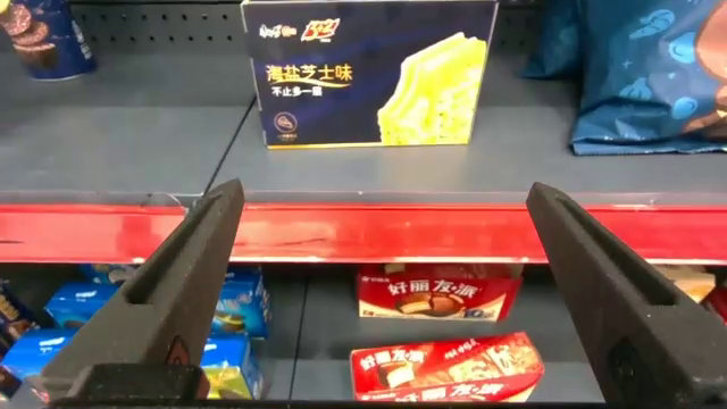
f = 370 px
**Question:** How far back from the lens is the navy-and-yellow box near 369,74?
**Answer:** I'd say 0.296 meters.

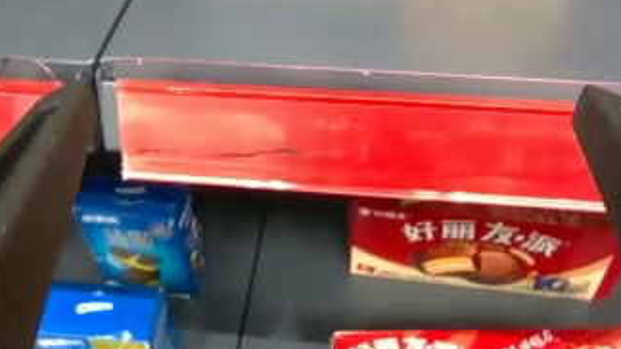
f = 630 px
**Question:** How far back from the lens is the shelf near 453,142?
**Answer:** I'd say 0.258 meters.

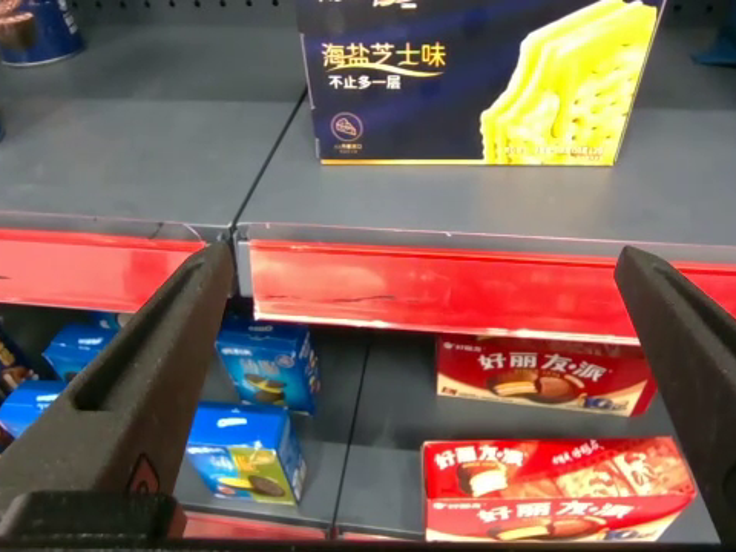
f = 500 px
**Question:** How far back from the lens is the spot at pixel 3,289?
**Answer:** I'd say 0.285 meters.

